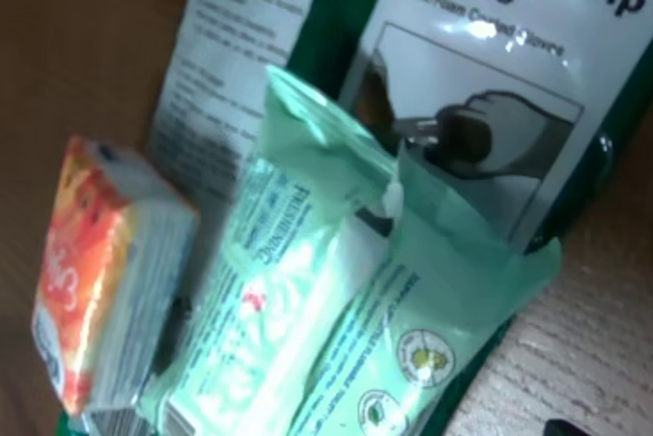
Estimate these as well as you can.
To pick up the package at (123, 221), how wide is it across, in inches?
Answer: 1.7 in
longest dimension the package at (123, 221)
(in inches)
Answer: 3.3 in
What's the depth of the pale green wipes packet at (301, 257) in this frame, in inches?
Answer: 5.1 in
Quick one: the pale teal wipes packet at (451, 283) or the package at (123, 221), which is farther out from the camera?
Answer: the package
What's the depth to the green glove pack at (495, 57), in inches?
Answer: 5.0 in
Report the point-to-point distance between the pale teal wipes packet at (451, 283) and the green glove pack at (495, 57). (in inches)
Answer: 2.0 in
